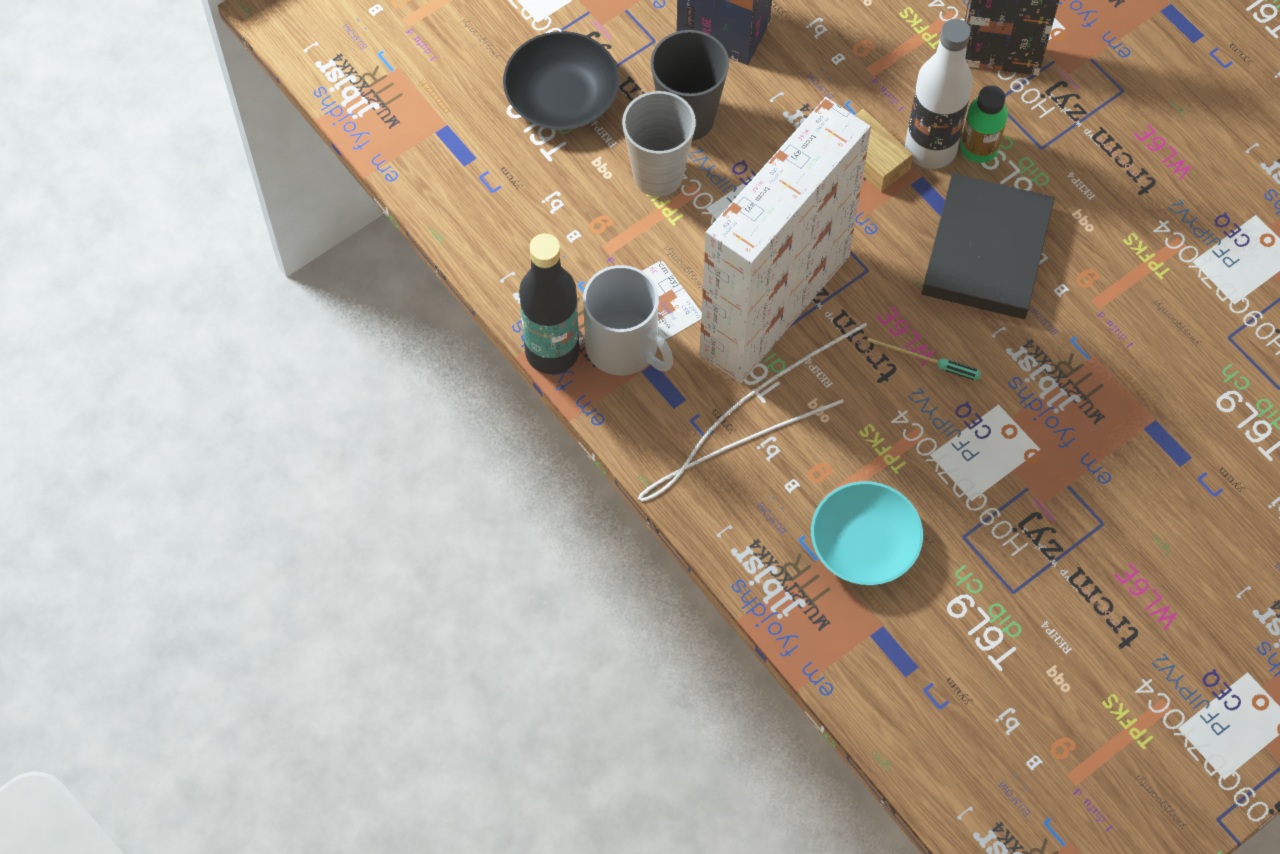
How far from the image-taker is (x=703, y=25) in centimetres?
269.0

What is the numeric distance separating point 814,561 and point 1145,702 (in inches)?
14.53

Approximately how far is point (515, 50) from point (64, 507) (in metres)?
0.985

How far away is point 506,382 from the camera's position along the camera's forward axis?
328.1 cm

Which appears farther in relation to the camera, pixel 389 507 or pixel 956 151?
pixel 389 507

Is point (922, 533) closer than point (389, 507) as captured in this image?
Yes

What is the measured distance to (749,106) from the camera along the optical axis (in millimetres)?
2699

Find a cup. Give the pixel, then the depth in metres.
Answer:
(692, 73), 2.665 metres

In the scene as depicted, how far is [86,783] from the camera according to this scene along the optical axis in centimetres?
303.6

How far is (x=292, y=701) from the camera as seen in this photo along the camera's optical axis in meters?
3.083

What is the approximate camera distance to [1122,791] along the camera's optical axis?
7.728ft

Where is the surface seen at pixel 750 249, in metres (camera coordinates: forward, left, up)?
(2.308, -0.109, 0.175)

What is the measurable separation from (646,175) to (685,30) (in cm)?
16.8

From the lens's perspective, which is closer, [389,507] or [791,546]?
[791,546]

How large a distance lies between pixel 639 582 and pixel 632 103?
816 millimetres

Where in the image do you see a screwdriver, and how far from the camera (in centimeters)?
(941, 362), 254.6 centimeters

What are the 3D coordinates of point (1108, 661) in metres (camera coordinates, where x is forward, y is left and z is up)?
(2.414, -0.484, -0.242)

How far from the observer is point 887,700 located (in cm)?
239.6

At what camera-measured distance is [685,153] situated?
2.574 m
